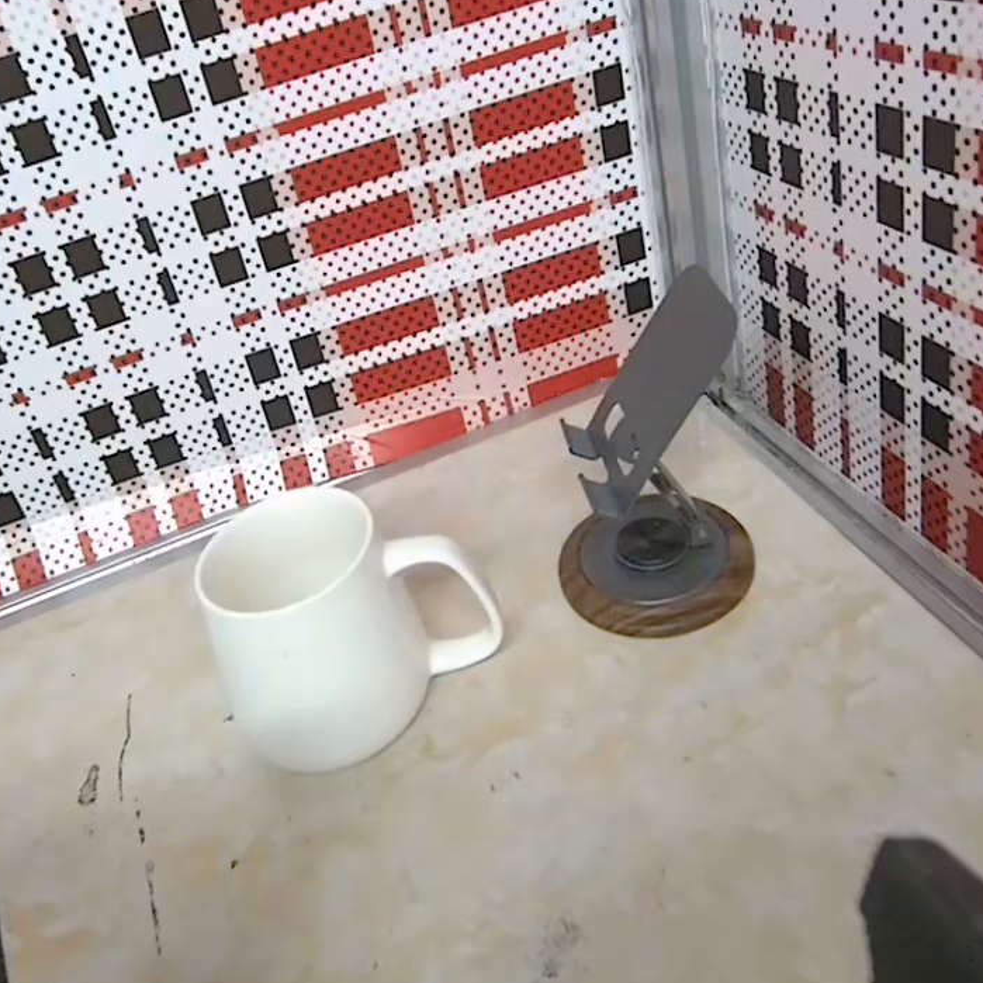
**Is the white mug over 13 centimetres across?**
No.

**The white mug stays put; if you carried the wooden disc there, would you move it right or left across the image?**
Left.

